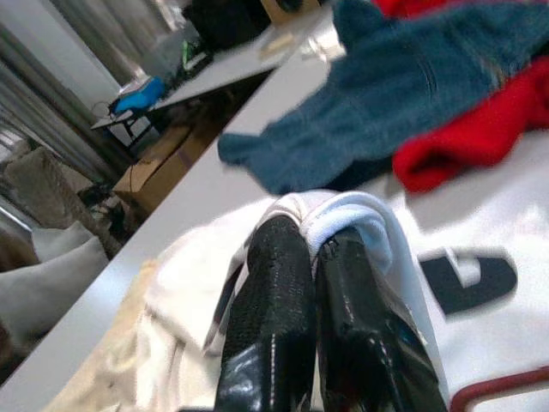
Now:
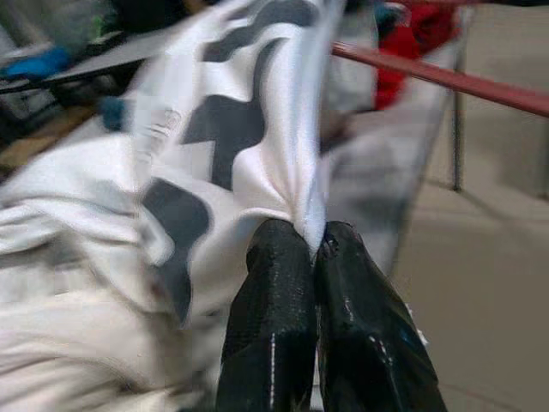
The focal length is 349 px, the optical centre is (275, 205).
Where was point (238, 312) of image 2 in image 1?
on the gripper
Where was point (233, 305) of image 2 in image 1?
on the gripper
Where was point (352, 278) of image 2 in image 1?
on the gripper
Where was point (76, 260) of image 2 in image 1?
hidden
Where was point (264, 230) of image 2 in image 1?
on the gripper
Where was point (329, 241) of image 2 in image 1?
on the gripper
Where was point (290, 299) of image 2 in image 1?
on the gripper
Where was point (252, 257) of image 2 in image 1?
on the gripper
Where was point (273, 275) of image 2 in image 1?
on the gripper
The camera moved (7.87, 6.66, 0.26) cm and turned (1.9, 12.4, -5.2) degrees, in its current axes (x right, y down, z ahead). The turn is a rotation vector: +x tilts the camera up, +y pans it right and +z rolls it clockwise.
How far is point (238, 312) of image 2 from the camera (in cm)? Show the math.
Same point in image 1: it moves with the camera, so can't triangulate
Depth by eye ≈ 6.6 cm
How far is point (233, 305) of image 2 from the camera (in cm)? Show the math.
Same point in image 1: it moves with the camera, so can't triangulate
Depth by eye ≈ 7.0 cm
